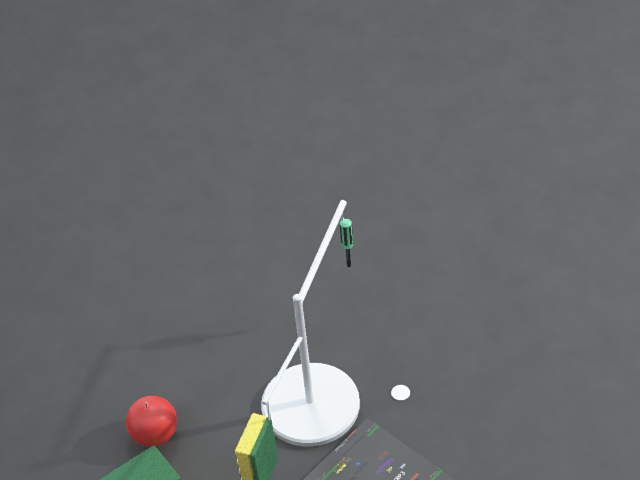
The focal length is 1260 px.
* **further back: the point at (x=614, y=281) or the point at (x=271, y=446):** point at (x=614, y=281)
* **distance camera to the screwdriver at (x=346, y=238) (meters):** 1.64
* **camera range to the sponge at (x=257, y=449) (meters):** 1.47
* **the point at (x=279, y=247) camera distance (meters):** 1.87
